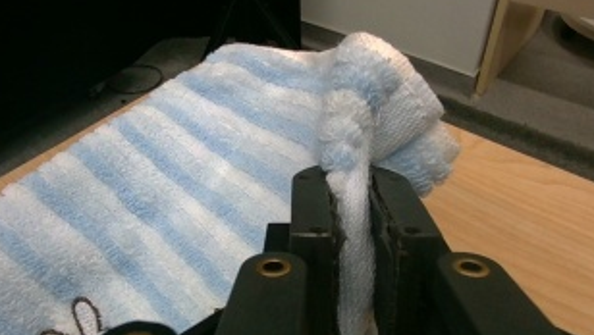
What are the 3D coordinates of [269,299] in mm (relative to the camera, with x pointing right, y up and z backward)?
(-4, -20, -63)

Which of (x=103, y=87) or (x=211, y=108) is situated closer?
(x=211, y=108)

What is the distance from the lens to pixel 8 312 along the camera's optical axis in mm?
111

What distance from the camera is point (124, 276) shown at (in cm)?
12.5

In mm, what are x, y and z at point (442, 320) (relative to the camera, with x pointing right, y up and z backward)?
(25, -26, -69)

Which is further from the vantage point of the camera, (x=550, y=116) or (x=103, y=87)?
(x=103, y=87)

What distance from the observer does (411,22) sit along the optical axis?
134.6 cm

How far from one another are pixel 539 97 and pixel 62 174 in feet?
4.832

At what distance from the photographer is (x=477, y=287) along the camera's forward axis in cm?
6.4

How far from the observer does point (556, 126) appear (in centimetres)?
121.5

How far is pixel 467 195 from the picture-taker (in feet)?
1.046

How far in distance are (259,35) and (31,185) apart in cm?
134.3

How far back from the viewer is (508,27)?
1.263m

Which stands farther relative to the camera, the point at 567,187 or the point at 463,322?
the point at 567,187

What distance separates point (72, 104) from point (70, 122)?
0.297 ft

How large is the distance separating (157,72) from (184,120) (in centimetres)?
152.4

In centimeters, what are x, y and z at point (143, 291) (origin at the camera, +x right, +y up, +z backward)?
(-4.4, -3.6, -12.0)

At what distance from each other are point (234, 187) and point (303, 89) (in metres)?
0.051

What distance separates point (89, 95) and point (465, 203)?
60.44 inches

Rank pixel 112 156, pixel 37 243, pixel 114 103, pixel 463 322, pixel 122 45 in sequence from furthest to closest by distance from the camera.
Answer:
pixel 114 103, pixel 122 45, pixel 112 156, pixel 37 243, pixel 463 322

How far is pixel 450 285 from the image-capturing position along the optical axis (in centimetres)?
6.4

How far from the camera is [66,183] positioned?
0.140 m

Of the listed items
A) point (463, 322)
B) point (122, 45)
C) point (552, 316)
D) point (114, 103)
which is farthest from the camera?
point (114, 103)
